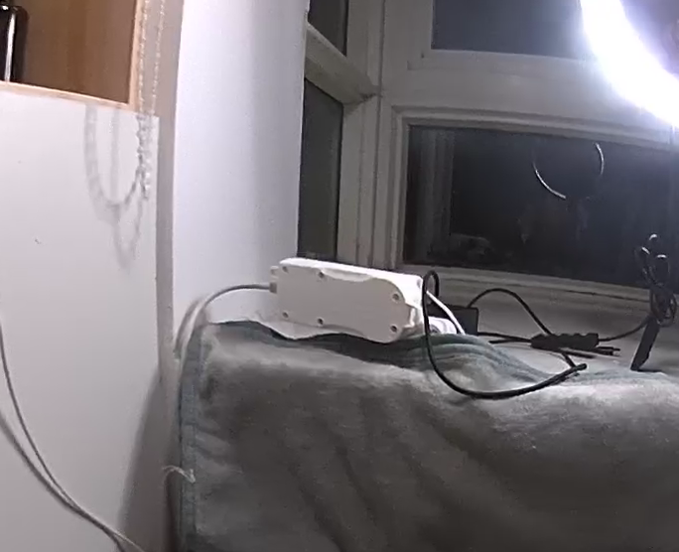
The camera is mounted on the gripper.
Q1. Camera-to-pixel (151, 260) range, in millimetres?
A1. 477

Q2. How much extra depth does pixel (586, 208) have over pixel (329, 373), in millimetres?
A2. 718

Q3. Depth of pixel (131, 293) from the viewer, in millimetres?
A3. 449

